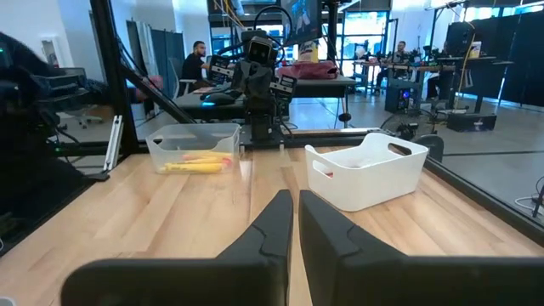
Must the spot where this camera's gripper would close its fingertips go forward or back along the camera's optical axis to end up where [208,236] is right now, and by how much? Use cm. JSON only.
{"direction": "forward", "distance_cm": 28.8}

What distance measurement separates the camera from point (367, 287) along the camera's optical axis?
5.0 centimetres

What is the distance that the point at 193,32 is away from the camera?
4.946m

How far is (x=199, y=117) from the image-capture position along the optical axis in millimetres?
1070

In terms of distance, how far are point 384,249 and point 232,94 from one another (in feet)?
3.679

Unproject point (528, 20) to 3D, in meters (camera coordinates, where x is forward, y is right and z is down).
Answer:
(3.957, 3.729, -1.926)

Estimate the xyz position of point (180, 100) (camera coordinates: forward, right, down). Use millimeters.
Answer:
(1160, -375, -226)

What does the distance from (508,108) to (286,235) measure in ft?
20.869

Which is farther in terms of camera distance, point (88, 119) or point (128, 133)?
point (88, 119)

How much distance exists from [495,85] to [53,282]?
5489mm

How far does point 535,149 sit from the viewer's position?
3003 mm

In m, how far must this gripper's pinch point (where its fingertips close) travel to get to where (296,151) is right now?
0.622

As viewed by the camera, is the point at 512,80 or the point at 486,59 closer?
the point at 486,59

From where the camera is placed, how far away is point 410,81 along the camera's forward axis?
14.290ft

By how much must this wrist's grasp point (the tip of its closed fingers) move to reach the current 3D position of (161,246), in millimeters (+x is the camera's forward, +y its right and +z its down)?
(272, -160, 109)

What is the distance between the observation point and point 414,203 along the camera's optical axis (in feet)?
1.532

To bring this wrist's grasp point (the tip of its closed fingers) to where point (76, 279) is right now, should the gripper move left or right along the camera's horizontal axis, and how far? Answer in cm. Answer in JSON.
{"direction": "left", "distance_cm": 3.5}

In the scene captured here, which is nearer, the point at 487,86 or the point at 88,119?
the point at 487,86

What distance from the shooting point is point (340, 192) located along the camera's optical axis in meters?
0.441

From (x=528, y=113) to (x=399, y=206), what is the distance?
224.61 inches

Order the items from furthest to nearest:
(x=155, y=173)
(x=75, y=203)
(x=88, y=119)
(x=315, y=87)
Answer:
(x=88, y=119) > (x=315, y=87) > (x=155, y=173) > (x=75, y=203)

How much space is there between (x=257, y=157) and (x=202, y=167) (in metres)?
0.147

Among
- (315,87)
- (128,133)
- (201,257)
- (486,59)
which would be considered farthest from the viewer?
(486,59)

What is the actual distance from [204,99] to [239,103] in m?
0.159

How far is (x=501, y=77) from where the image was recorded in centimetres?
413.8

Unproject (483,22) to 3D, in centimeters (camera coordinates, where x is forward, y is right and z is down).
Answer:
(397.8, 311.1, -192.1)

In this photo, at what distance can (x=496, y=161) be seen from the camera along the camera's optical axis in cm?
274.5
